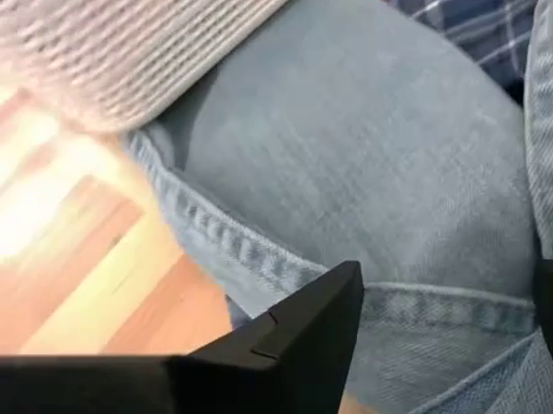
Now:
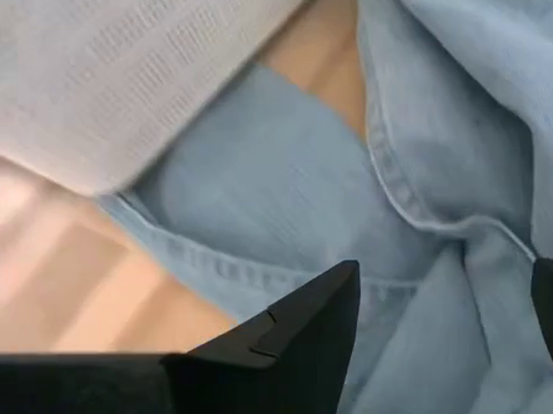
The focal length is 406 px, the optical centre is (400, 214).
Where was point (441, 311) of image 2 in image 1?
out of view
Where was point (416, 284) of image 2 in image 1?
hidden
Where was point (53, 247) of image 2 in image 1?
[61, 187]
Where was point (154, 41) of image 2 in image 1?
out of view
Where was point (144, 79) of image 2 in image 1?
out of view
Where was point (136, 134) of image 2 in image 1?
[162, 36]
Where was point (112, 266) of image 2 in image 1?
[126, 218]
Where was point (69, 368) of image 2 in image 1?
on the gripper
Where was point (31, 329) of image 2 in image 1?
[20, 290]
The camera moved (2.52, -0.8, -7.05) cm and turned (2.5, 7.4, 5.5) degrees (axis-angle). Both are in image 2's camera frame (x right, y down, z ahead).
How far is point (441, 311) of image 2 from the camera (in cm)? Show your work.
In image 1: out of view, so can't triangulate
Estimated depth ≈ 19.1 cm
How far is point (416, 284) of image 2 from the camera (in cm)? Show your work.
In image 1: hidden, so can't triangulate
Estimated depth ≈ 20.3 cm
